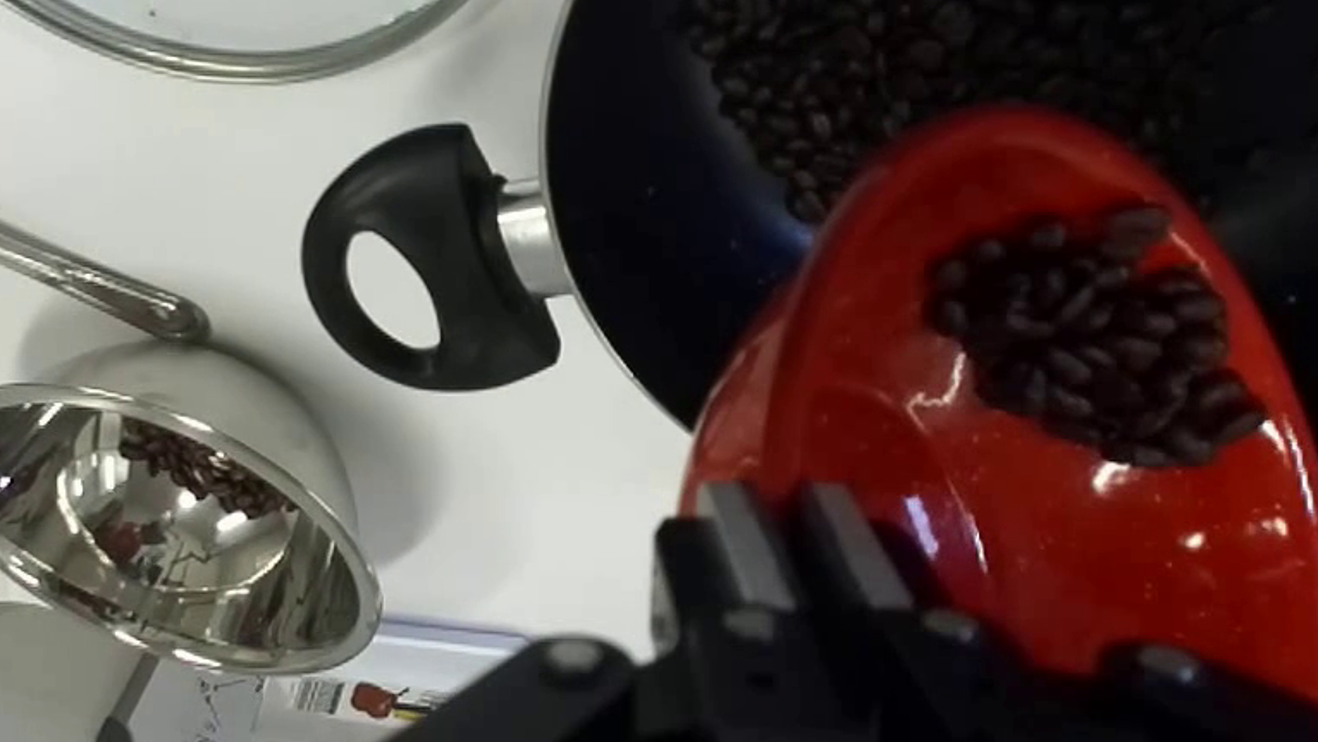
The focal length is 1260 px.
Of the pot handle and the steel bowl located at (190, 548), the more distant from the viewpoint is the steel bowl.
The true width of the pot handle is 2 inches.
As the crow flies, the pot handle located at (412, 195) to the red bowl located at (1093, 551) is 7 inches.
